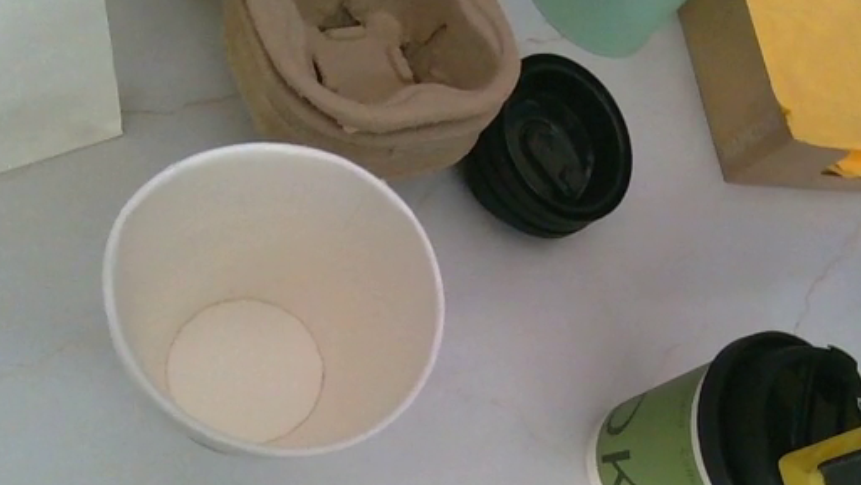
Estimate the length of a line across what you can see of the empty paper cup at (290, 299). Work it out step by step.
Actual size ≈ 9.1 cm
Edges: (103, 299), (443, 299)
Size in pixels = 443 − 103 = 340 px
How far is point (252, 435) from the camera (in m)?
0.28
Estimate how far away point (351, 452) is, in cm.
29.7
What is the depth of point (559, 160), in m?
0.36
